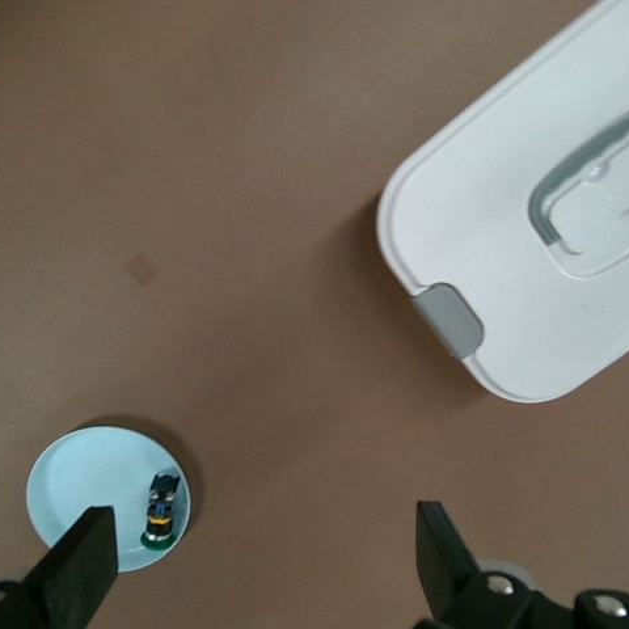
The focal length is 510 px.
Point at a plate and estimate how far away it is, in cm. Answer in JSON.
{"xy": [101, 465], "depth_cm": 58.4}
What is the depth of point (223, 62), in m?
0.503
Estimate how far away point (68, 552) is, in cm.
12.1
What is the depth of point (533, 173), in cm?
37.9
